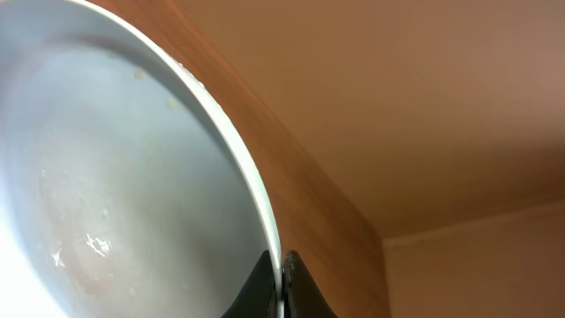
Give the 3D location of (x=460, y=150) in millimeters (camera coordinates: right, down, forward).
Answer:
(396, -16, 623)

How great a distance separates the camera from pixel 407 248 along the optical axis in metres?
0.82

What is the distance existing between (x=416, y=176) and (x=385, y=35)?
360 mm

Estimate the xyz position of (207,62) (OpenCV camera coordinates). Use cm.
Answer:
(-13.5, -17.7, 52.9)

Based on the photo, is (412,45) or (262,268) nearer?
(262,268)

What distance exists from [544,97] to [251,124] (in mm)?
540

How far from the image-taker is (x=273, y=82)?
1.925 ft

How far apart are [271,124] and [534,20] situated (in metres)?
0.47

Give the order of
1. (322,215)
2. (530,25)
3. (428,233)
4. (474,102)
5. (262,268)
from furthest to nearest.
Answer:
(428,233) > (322,215) > (474,102) > (530,25) > (262,268)

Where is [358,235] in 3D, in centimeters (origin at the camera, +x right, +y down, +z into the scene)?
(21.3, 20.9, 77.3)

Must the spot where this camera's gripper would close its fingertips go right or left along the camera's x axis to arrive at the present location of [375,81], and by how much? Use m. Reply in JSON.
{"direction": "right", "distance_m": 0.184}

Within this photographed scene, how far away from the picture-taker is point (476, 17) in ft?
1.46

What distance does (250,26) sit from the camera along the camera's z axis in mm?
515

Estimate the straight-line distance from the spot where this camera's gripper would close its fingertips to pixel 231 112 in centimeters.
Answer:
46.2

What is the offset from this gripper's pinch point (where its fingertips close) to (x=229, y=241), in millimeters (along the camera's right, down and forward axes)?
(-20, -2, 18)

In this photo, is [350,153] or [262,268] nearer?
[262,268]

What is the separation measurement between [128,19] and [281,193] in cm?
37.9

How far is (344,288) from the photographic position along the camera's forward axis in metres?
0.61

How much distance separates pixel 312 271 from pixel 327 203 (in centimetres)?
19.3

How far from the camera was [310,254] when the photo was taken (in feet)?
1.82

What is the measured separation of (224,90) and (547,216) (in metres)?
0.79

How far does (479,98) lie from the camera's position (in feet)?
1.76

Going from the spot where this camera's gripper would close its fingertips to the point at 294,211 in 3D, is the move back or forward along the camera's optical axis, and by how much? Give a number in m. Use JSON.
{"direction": "forward", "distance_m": 0.476}

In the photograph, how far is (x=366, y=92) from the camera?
1.859 ft

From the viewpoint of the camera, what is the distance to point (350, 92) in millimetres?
572

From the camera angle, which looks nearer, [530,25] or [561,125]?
[530,25]

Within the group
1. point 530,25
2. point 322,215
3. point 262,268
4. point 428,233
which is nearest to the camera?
point 262,268
